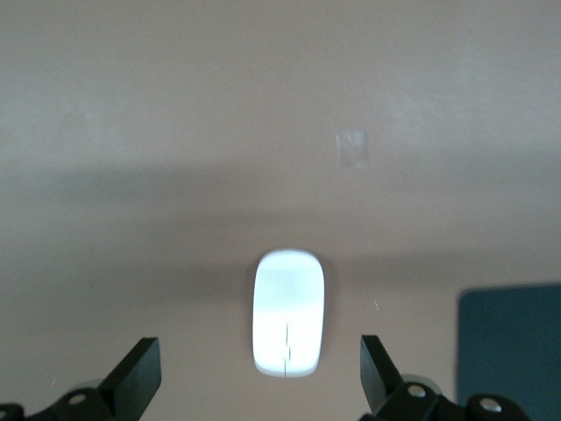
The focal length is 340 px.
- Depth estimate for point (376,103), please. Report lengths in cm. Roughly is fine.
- 26 centimeters
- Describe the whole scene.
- A white computer mouse lies on a plain greyish-beige surface, between and just beyond two black gripper fingers. Part of a flat, dark teal item with a rounded corner shows at the lower right, and a small, pale, squarish patch marks the surface farther back.
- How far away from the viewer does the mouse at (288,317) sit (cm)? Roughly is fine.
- 29 centimeters
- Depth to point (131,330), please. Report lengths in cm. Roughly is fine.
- 31 centimeters
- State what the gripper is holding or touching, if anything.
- Nothing.
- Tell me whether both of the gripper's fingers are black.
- Yes, both gripper fingers are black.
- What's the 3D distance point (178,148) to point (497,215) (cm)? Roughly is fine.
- 27 centimeters
